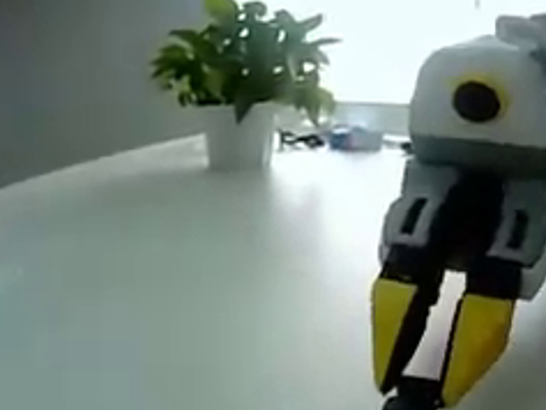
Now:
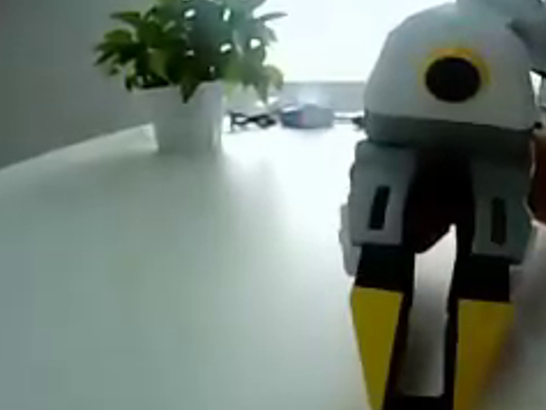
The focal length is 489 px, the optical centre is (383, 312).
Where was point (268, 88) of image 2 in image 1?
[319, 110]
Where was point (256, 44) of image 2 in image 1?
[310, 68]
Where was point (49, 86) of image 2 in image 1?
[100, 92]
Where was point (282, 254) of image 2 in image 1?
[326, 275]
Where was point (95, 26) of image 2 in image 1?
[152, 42]
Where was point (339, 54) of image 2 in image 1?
[388, 77]
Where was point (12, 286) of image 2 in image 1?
[66, 288]
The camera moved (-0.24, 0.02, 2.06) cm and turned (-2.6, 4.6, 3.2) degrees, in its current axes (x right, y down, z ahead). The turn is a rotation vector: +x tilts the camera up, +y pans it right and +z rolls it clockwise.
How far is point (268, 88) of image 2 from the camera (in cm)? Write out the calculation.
Same point in image 1: (319, 110)
Lens distortion: too large to triangulate
Estimated depth: about 84.8 cm
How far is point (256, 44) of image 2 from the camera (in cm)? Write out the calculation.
Same point in image 1: (310, 68)
Lens distortion: too large to triangulate
Estimated depth: about 77.5 cm
